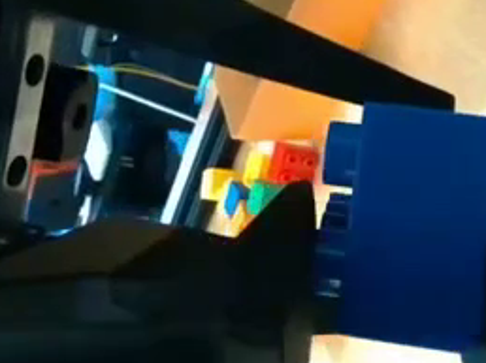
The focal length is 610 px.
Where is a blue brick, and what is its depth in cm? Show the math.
Location: (409, 251)
Edge pixels: (395, 340), (418, 110)
Span in the image = sqrt((418 - 395)^2 + (340 - 110)^2) = 231 px
True span ≈ 3.0 cm
Depth = focal length * true span / span in the image = 610 * 3.0 / 231 = 7.9 cm
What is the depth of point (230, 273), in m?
0.070
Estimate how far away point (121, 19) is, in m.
0.105
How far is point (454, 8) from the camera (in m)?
0.374
